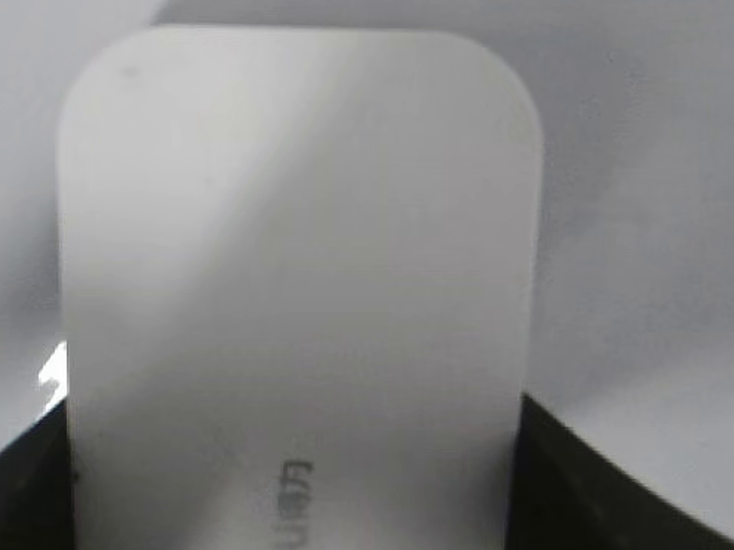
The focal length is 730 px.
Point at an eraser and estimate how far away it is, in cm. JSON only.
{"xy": [298, 337], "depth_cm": 9.7}
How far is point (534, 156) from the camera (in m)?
0.094
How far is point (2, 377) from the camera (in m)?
0.144
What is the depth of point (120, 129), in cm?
9.2
